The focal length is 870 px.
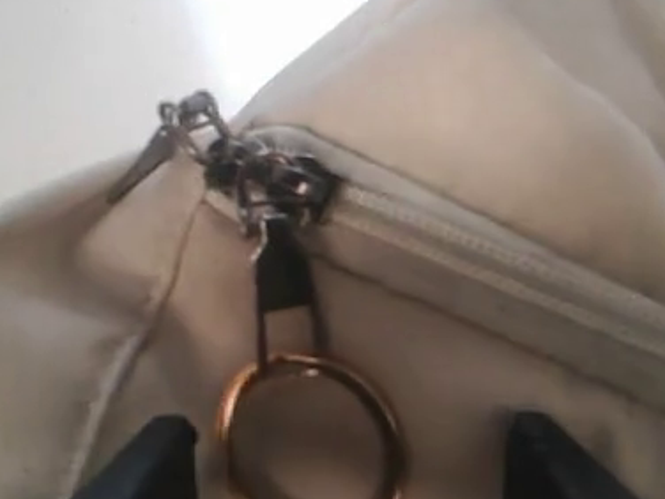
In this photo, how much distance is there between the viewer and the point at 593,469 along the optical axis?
0.323ft

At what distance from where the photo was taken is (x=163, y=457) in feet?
0.33

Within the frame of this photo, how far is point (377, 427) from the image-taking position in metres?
0.12

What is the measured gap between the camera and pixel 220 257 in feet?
0.43

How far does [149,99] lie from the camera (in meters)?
0.50

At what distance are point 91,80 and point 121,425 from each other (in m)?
0.43

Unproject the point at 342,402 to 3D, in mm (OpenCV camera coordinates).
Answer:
(1, 22, 123)

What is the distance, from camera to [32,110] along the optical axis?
512 mm

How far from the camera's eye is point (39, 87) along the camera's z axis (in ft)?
1.73

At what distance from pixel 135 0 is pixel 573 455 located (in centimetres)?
54.0

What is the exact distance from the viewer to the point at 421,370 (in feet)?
0.40

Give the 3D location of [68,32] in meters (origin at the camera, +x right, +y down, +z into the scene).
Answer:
(-0.171, -0.140, 0.567)

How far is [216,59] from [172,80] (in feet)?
0.10

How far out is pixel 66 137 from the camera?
48.8 cm

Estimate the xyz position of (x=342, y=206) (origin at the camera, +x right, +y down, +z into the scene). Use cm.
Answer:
(0.1, -0.6, 12.1)
